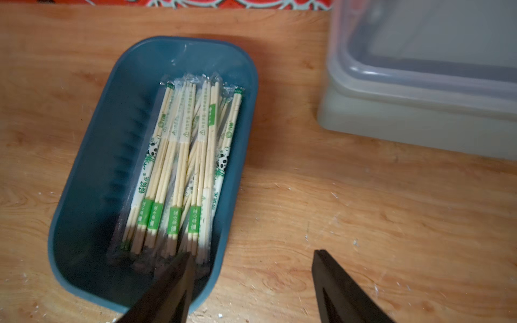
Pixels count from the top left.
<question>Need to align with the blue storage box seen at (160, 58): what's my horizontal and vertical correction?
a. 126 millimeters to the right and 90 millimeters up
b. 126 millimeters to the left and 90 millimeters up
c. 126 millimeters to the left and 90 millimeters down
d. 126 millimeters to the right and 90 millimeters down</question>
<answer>b. 126 millimeters to the left and 90 millimeters up</answer>
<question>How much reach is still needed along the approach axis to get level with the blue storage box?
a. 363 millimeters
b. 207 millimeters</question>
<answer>b. 207 millimeters</answer>
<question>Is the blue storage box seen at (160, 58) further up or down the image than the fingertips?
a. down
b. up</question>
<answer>b. up</answer>
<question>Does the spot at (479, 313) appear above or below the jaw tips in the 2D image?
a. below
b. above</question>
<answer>a. below</answer>
